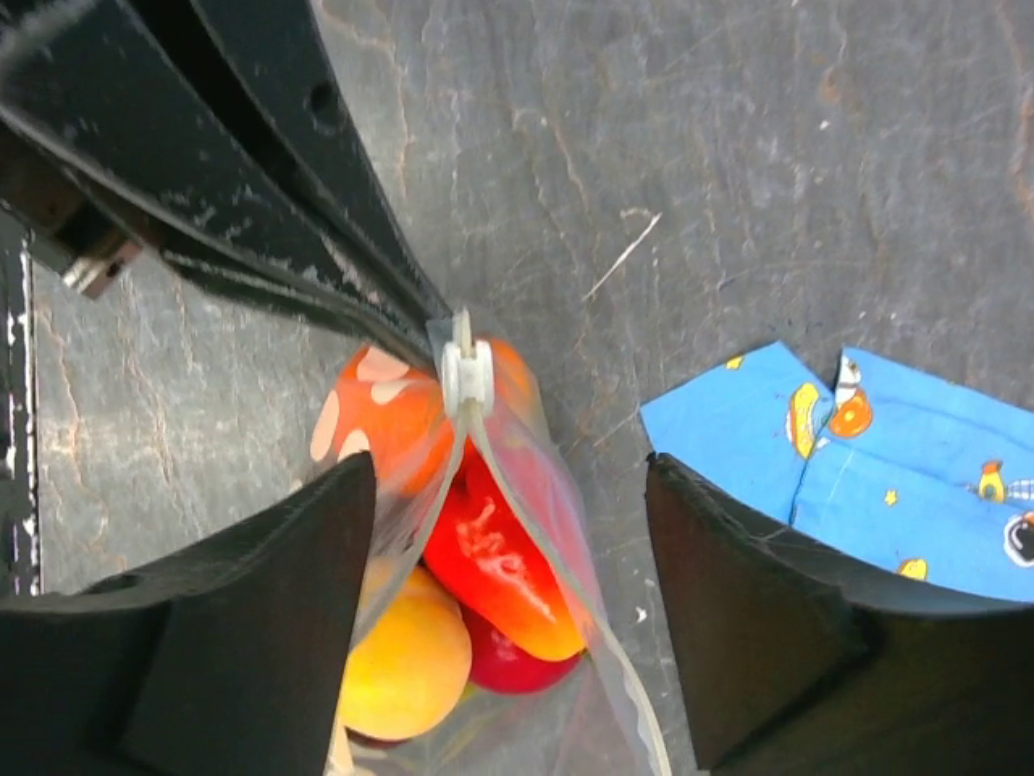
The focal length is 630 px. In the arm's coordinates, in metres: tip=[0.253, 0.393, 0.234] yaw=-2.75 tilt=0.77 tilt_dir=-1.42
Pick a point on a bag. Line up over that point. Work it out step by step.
Bag: pixel (475, 413)
Where the gripper would land: (425, 366)
Gap right in the picture ~ -0.007 m, ignoring height (the point only appears right of the landing spot because of the viewpoint)
Gap up in the picture ~ 0.010 m, ignoring height (the point only appears below the landing spot because of the viewpoint)
Picture right, in the arm's axes = (cos(yaw), sin(yaw)) = (cos(-2.75), sin(-2.75)) = (-0.924, -0.382)
Picture up, in the arm's axes = (-sin(yaw), cos(yaw)) = (0.382, -0.924)
Move = gap right * picture right + gap up * picture up = -0.007 * (-0.924, -0.382) + 0.010 * (0.382, -0.924) = (0.010, -0.007) m
Goal = tip + move = (0.253, 0.393) + (0.010, -0.007) = (0.263, 0.386) m
Length of the move = sqrt(0.010**2 + (-0.007)**2) = 0.012 m
Lined up to begin with (within 0.02 m)? 0.012 < 0.02, so yes
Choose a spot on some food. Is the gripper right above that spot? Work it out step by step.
Food: pixel (407, 671)
Where the gripper would land: (425, 366)
Gap right in the picture ~ -0.022 m
Gap up in the picture ~ -0.090 m
Picture right, in the arm's axes = (cos(yaw), sin(yaw)) = (cos(-2.75), sin(-2.75)) = (-0.924, -0.382)
Picture up, in the arm's axes = (-sin(yaw), cos(yaw)) = (0.382, -0.924)
Move = gap right * picture right + gap up * picture up = -0.022 * (-0.924, -0.382) + (-0.090) * (0.382, -0.924) = (-0.014, 0.092) m
Goal = tip + move = (0.253, 0.393) + (-0.014, 0.092) = (0.239, 0.485) m
Length of the move = sqrt((-0.014)**2 + 0.092**2) = 0.093 m
Lined up (within 0.02 m)? 0.093 >= 0.02, so no
